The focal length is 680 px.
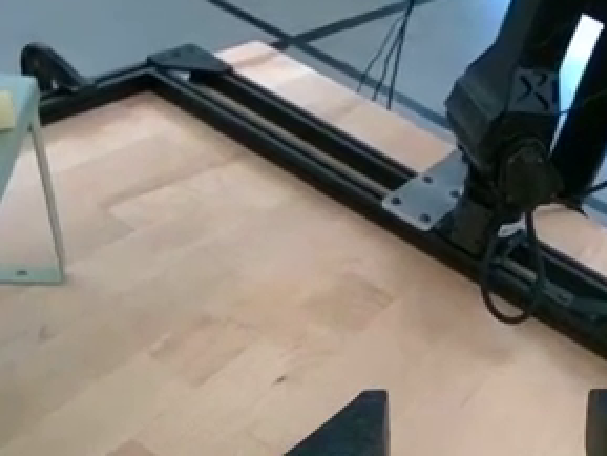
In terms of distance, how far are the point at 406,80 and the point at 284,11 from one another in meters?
0.72

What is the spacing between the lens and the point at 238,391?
44.6 centimetres

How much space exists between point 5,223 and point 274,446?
0.28m

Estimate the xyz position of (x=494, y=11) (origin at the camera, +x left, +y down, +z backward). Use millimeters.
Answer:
(-1045, -1176, -3694)

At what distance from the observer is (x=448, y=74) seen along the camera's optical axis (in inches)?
116.91

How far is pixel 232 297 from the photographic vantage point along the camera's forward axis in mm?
513

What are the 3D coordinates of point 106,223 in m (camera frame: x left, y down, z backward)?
(0.149, -0.001, -0.563)

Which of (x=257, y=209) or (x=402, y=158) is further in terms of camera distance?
(x=402, y=158)

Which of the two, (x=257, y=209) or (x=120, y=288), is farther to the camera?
(x=257, y=209)

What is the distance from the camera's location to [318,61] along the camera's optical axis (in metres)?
2.88

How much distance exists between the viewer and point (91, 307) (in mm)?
490

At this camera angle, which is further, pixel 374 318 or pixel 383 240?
pixel 383 240

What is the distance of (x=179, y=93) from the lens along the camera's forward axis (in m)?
0.71

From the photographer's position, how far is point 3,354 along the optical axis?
0.45 metres

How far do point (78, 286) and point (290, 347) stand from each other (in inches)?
6.05

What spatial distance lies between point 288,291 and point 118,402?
5.98 inches

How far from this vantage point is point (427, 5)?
11.723ft

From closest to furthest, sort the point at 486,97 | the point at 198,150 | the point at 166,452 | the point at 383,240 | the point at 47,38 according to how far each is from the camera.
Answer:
the point at 166,452
the point at 486,97
the point at 383,240
the point at 198,150
the point at 47,38

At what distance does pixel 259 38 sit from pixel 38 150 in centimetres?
263.9

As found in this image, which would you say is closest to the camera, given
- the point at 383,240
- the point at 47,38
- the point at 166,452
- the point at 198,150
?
the point at 166,452

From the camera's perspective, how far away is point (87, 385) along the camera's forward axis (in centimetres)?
43.7

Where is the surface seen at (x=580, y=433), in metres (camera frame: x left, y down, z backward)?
(-0.195, 0.145, -0.445)

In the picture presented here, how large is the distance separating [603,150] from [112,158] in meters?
0.65
